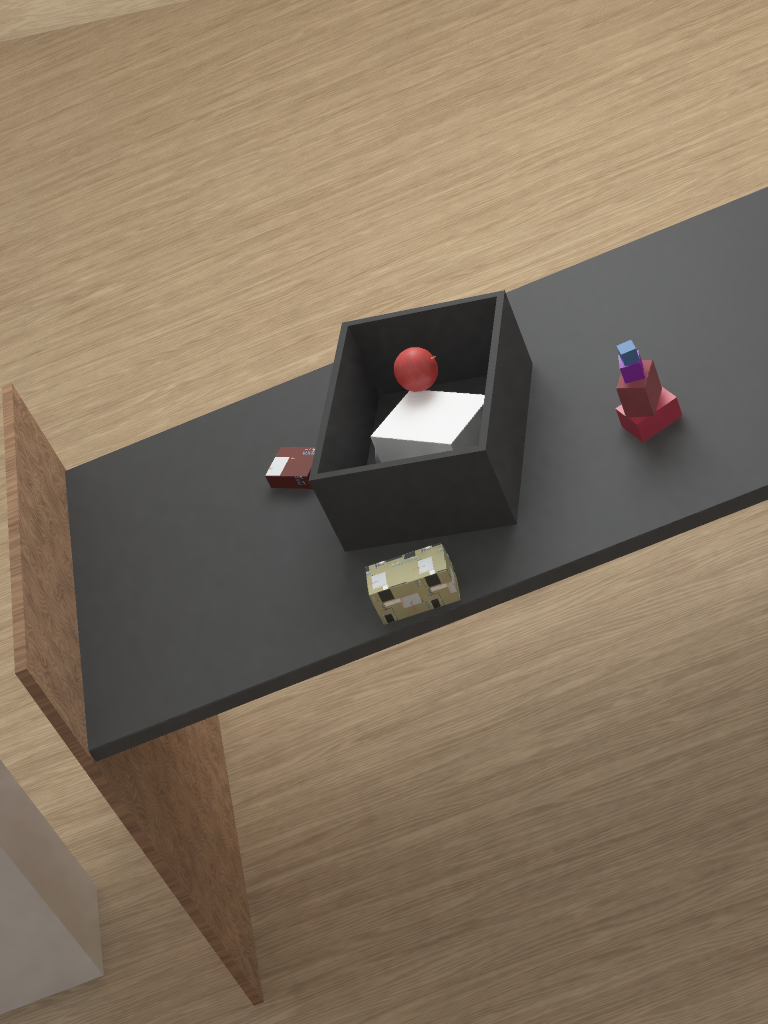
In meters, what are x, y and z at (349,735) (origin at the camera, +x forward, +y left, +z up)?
(3.934, 0.071, -0.462)

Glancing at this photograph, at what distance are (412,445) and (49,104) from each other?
147.78 inches

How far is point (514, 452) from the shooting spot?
314.7 cm

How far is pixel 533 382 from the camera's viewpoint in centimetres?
332.9

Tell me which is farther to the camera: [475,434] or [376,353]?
[376,353]

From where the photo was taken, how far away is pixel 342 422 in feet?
10.609

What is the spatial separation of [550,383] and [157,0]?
3.883m

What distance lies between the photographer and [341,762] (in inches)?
153.08

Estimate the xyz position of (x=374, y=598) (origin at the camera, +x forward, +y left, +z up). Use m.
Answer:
(2.987, 0.015, -0.136)

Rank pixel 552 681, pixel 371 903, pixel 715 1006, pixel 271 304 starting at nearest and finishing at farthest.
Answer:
pixel 715 1006
pixel 371 903
pixel 552 681
pixel 271 304

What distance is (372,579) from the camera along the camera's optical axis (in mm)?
3005

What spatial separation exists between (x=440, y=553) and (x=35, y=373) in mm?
2585

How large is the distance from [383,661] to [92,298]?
190.5 centimetres

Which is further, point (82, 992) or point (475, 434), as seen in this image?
point (82, 992)

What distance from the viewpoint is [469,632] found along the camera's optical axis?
402.5 cm

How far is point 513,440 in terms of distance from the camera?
3.154m

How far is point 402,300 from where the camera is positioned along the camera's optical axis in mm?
4958
